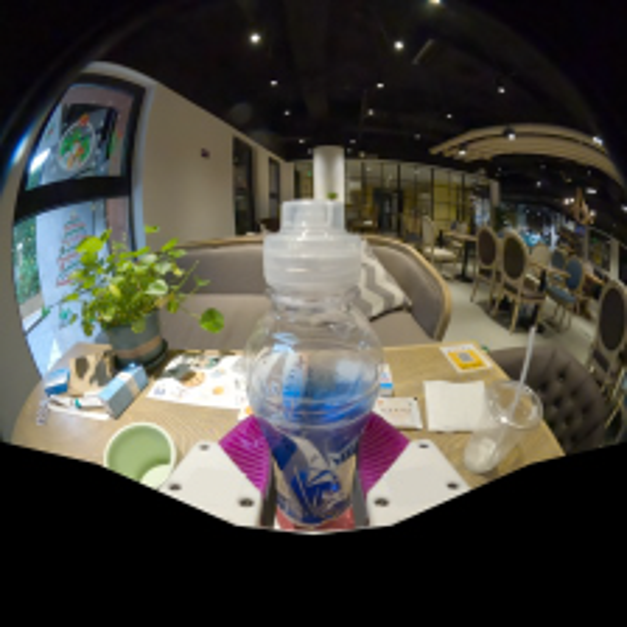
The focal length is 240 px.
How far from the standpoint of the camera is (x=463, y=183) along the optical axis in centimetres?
481.9

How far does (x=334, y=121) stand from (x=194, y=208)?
321.7cm

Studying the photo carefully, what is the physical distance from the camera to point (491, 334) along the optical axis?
6.252 ft

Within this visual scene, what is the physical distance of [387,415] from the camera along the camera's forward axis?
12.94 inches

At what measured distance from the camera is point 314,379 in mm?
77

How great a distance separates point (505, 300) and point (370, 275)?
8.194 ft

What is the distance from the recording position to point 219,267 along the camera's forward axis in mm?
1359

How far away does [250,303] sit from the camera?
130.1cm

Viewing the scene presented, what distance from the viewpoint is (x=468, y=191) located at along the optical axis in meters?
4.886

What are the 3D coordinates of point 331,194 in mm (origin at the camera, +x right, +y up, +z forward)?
(331, 2340, 4472)

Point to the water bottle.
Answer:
(314, 351)

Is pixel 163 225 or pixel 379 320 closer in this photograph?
pixel 379 320

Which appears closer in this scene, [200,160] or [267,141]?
[200,160]

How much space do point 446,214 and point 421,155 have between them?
164.5cm

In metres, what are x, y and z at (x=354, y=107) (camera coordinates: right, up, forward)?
(0.637, 3.336, 2.871)

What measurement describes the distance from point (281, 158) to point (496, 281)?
5.032m

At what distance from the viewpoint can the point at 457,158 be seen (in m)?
4.296

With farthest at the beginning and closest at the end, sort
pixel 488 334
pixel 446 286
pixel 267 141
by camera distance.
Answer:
pixel 267 141, pixel 488 334, pixel 446 286
